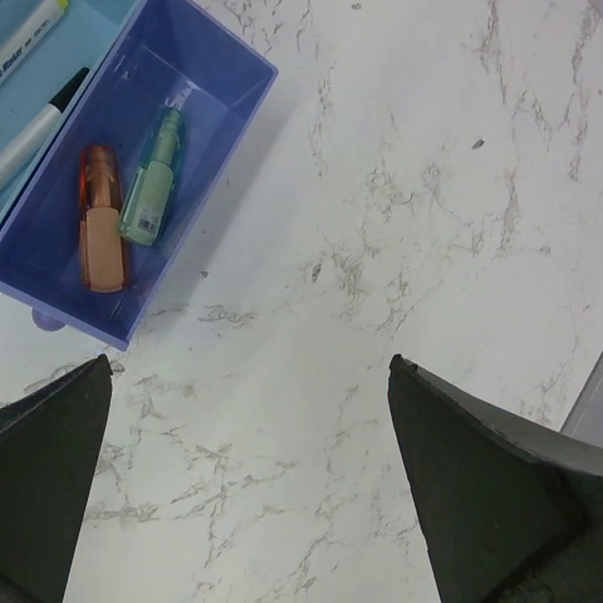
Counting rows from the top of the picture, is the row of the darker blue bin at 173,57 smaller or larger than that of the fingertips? smaller
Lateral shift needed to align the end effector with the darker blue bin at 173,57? 0.044 m left
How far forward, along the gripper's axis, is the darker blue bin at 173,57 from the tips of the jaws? about 0.221 m
